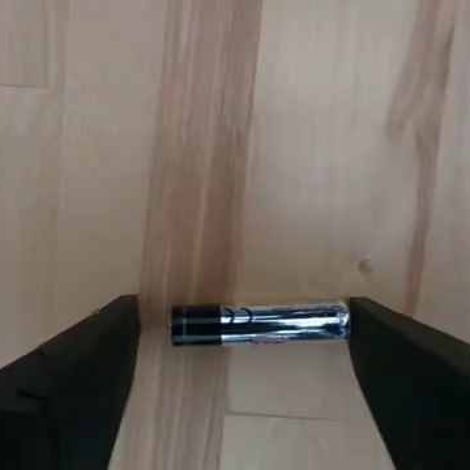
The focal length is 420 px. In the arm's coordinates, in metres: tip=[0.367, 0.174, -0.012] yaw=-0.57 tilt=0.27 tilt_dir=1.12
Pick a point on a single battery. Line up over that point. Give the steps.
Single battery: at (259, 324)
Spot straight below the gripper: (248, 309)
Error right in the picture ≈ 0.003 m
Error up in the picture ≈ -0.001 m
Picture right, in the arm's axes = (cos(yaw), sin(yaw)) = (cos(-0.57), sin(-0.57)) = (0.842, -0.540)
Picture up, in the arm's axes = (-sin(yaw), cos(yaw)) = (0.540, 0.842)
Move = error right × picture right + error up × picture up = 0.003 × (0.842, -0.540) + (-0.001) × (0.540, 0.842) = (0.002, -0.002) m
New position = tip + move = (0.367, 0.174) + (0.002, -0.002) = (0.369, 0.172) m
Distance to move = √(0.002² + (-0.002)²) = 0.003 m
Lined up already (within 0.02 m)? 0.003 < 0.02, so yes
